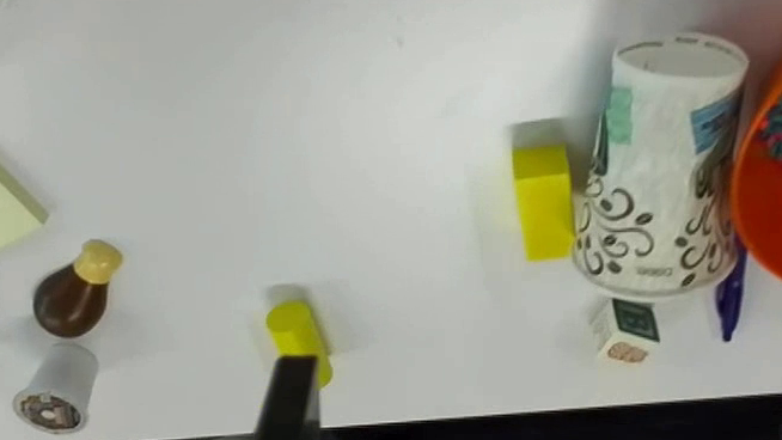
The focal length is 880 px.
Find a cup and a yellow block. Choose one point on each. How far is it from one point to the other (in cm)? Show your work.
Cup: pixel (659, 179), depth: about 41.1 cm
Yellow block: pixel (543, 207), depth: about 47.9 cm
Offset in the image plane: about 4.3 cm
Depth offset = 47.9 - 41.1 = 6.8 cm
Total distance = sqrt(offset in the image plane^2 + depth offset^2) = sqrt(4.3^2 + 6.8^2) = 8.0 cm
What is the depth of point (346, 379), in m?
0.641
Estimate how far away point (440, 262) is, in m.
0.554
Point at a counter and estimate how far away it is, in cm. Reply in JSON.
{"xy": [340, 132], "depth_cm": 48.4}
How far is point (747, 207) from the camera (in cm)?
44.0
